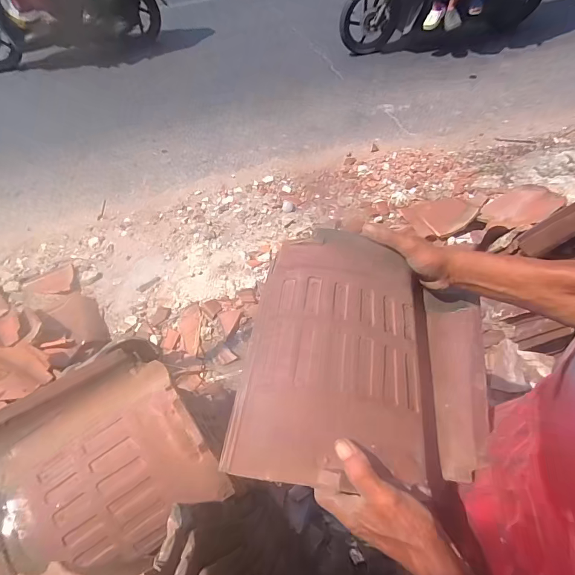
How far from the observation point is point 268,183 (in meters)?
2.214

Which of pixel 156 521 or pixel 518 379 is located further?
pixel 518 379

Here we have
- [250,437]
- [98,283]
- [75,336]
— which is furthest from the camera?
[98,283]

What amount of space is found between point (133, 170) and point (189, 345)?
1.523m

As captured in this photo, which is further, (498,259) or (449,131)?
(449,131)

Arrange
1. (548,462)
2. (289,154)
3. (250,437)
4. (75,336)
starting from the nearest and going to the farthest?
(548,462), (250,437), (75,336), (289,154)

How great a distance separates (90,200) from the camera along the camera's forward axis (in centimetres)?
219.4

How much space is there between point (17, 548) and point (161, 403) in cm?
26.1

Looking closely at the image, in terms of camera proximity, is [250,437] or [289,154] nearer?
[250,437]

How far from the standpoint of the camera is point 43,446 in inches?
23.05

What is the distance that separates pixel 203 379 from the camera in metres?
1.421

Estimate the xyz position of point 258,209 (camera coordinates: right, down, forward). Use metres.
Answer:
(-0.166, -0.442, 2.066)

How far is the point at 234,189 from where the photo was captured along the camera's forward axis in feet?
7.201

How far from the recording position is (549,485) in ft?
0.798

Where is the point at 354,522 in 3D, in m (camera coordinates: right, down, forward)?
(0.067, 0.235, 0.366)

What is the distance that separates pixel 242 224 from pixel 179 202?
1.518ft

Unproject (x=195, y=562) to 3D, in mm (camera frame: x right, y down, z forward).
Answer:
(-95, 284, 378)

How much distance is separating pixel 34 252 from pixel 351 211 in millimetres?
1737

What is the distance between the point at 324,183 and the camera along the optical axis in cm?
215.1

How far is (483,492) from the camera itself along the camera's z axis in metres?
0.424

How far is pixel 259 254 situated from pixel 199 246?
34.7 centimetres

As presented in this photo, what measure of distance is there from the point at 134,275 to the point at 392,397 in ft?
5.376

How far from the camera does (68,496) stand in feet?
1.784
